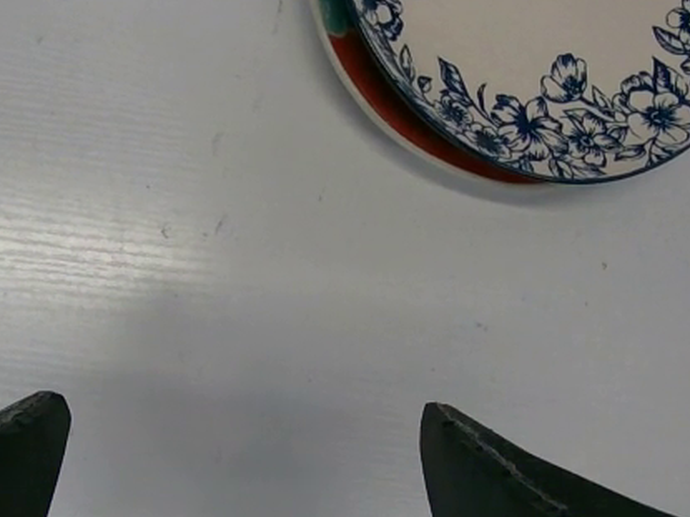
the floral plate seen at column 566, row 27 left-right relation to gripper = right
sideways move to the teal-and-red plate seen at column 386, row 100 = right by 0.058 m
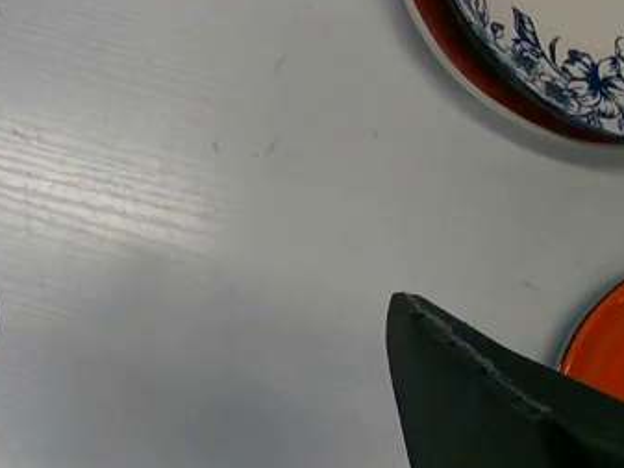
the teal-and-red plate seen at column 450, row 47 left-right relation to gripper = right
